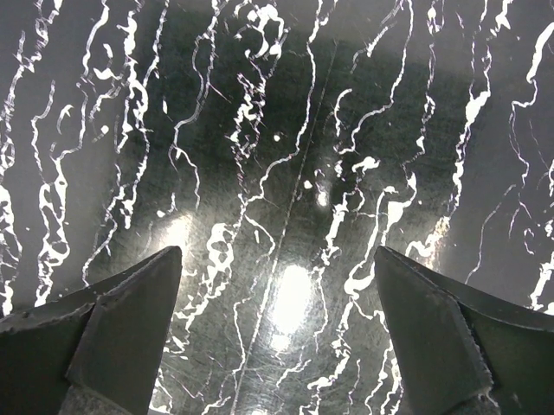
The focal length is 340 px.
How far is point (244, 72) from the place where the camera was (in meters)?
0.29

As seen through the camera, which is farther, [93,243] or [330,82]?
[93,243]

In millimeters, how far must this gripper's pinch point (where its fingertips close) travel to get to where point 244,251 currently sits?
164

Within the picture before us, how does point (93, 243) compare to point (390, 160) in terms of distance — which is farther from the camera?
point (93, 243)

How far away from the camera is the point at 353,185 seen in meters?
0.30

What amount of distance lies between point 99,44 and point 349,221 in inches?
10.57

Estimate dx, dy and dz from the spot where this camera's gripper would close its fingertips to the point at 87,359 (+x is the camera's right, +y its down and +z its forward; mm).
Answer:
(-43, 15, -71)

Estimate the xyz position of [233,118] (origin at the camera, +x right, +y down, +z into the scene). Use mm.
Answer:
(-41, -80, 295)

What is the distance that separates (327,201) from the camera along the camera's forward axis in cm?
29.9

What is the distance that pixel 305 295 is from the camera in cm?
31.2

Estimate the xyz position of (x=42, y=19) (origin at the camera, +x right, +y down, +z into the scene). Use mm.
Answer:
(-208, -168, 293)

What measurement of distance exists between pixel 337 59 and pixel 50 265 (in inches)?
12.83

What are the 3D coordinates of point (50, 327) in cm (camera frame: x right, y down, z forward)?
(-4.6, 2.3, 6.6)

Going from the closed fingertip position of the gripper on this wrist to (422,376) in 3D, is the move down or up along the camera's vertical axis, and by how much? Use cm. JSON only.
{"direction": "down", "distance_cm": 3.0}

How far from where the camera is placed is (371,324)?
0.31 metres

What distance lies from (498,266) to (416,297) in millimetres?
247

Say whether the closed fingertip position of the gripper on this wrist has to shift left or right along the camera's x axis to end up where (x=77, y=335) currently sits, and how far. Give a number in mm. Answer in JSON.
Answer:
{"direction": "left", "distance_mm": 43}

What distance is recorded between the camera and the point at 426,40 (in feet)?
0.91

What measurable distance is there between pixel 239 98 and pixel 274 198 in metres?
0.09

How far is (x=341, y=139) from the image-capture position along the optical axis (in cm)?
29.2

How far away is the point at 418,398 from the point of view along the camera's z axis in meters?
0.10

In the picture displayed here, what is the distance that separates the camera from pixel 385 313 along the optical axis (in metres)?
0.14

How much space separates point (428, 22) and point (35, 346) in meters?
0.33

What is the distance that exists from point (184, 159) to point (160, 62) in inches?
3.37
